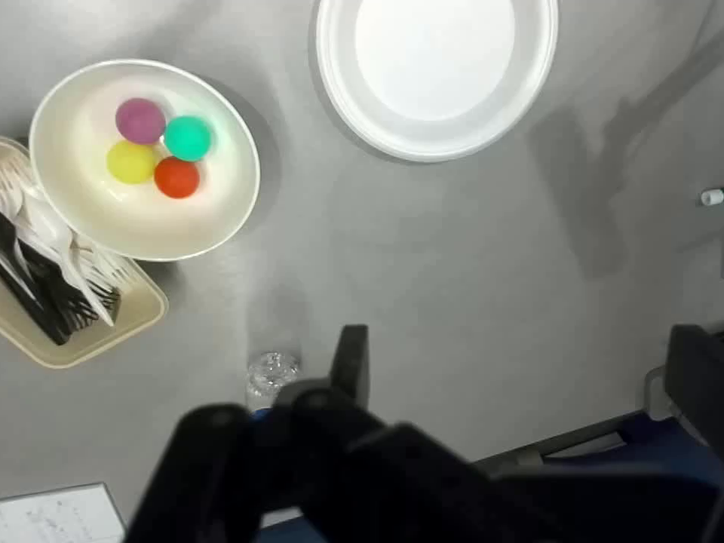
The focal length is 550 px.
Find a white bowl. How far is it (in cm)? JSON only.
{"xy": [152, 227], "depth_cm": 52.5}
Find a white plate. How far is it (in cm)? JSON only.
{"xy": [434, 65], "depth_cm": 53.0}
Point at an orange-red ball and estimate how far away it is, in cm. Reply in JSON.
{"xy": [176, 172], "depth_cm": 49.6}
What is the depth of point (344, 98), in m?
0.51
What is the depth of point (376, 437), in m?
0.10
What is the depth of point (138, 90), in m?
0.48
